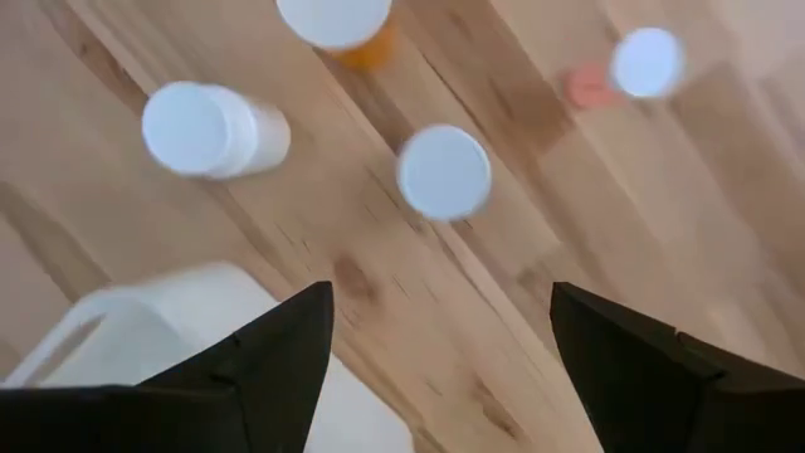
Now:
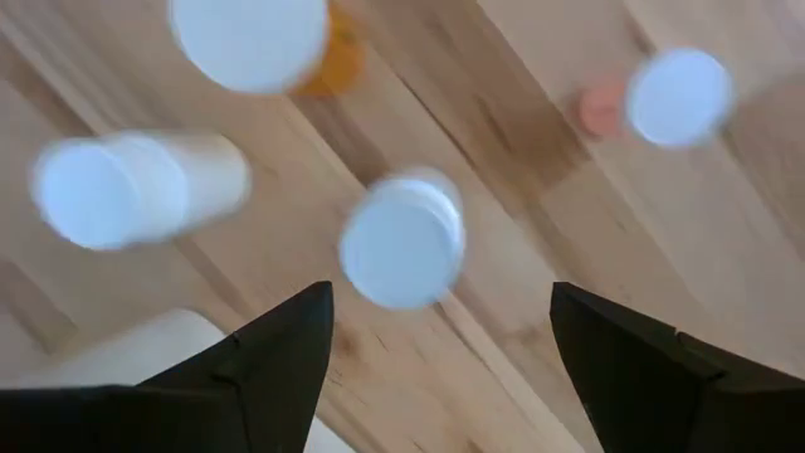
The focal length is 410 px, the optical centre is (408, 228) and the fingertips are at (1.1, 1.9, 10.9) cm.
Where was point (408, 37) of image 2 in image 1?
[434, 26]
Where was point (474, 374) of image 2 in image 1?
[484, 318]
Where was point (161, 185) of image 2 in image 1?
[243, 125]
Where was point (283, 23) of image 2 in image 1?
out of view
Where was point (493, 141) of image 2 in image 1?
[499, 112]
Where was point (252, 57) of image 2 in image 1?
[337, 19]
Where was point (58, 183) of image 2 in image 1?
[162, 117]
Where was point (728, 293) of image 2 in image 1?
[684, 238]
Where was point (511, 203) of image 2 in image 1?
[512, 162]
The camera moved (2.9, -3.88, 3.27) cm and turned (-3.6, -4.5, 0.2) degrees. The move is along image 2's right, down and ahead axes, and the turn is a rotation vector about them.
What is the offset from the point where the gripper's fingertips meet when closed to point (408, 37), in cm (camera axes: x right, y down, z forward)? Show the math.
In image 1: (434, 26)
Lens distortion: small
With the camera's turn undone = (434, 26) rotated by (3.6, 4.5, -0.2) degrees = (467, -9)
Disparity in x = 467 - 408 = 59 px
Pixels from centre = 467 - 408 = 59 px
Depth = (focal length * move right - pixels from centre * move ahead) / disparity = (410 * 2.9 - 59 * 3.27) / 59 = (1189 - 192.93) / 59 = 996.07 / 59 = 16.9 cm
Right of the camera = (x - centre x) * depth / focal length = (408 - 408) * 16.9 / 410 = 0.0 cm
Down from the camera = (y - centre y) * depth / focal length = (37 - 228) * 16.9 / 410 = -7.9 cm
From the fingertips = (right, down, depth) - fingertips = (0.0, -7.9, 16.9) - (1.1, 1.9, 10.9) = (-1.1, -9.8, 6.0) cm
Between the fingers? no
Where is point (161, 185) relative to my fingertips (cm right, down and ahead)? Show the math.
In image 1: (243, 125)
Lens distortion: small
With the camera's turn undone = (243, 125) rotated by (3.6, 4.5, -0.2) degrees = (276, 101)
Disparity in x = 276 - 161 = 115 px
Pixels from centre = 276 - 408 = -132 px
Depth = (focal length * move right - pixels from centre * move ahead) / disparity = (410 * 2.9 - (-132) * 3.27) / 115 = (1189 - (-431.64)) / 115 = 1620.64 / 115 = 14.1 cm
Right of the camera = (x - centre x) * depth / focal length = (161 - 408) * 14.1 / 410 = -8.5 cm
Down from the camera = (y - centre y) * depth / focal length = (185 - 228) * 14.1 / 410 = -1.5 cm
From the fingertips = (right, down, depth) - fingertips = (-8.5, -1.5, 14.1) - (1.1, 1.9, 10.9) = (-9.6, -3.4, 3.2) cm
Between the fingers? no
